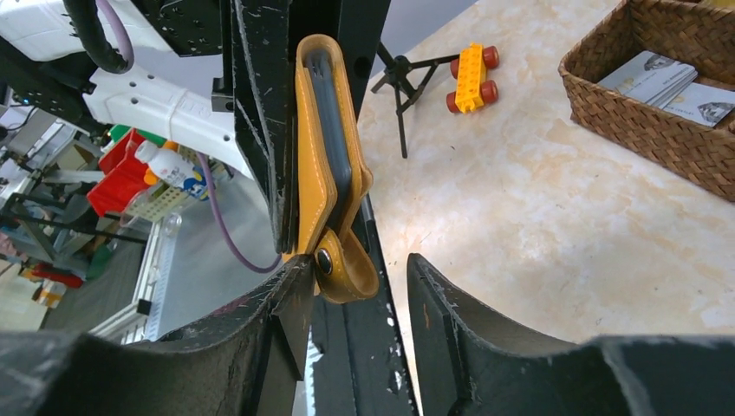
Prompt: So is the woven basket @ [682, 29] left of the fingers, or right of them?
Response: Looks like right.

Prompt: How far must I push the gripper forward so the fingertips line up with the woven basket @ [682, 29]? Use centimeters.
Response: I'd say 25.0 cm.

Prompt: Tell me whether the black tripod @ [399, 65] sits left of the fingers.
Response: No

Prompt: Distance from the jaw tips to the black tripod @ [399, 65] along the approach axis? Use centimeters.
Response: 41.1 cm.

